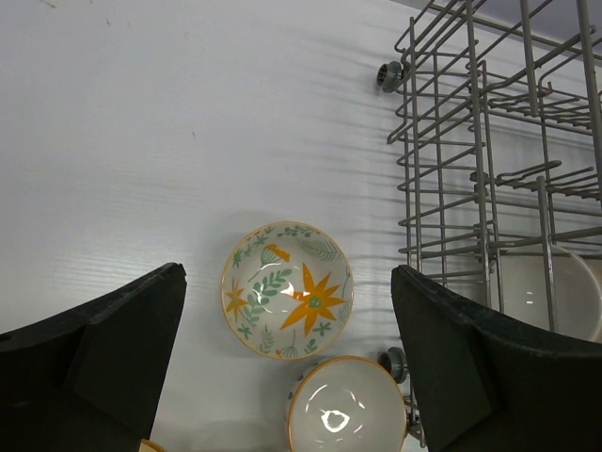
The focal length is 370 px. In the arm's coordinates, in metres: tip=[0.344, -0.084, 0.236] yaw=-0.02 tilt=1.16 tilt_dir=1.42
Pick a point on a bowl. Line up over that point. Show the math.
Bowl: at (287, 280)
Going straight down, the gripper lands at: (235, 301)
Offset right in the image ≈ 0.055 m
Offset up in the image ≈ 0.024 m
Image right, in the arm's axes = (cos(yaw), sin(yaw)) = (cos(-0.02), sin(-0.02)) = (1.000, -0.020)
Image up, in the arm's axes = (-sin(yaw), cos(yaw)) = (0.020, 1.000)
Move = offset right × image right + offset up × image up = 0.055 × (1.000, -0.020) + 0.024 × (0.020, 1.000) = (0.055, 0.023) m
New position = tip + move = (0.344, -0.084) + (0.055, 0.023) = (0.399, -0.061) m
Length of the move = √(0.055² + 0.023²) = 0.060 m
Already lined up (within 0.02 m)? 0.060 ≥ 0.02, so no
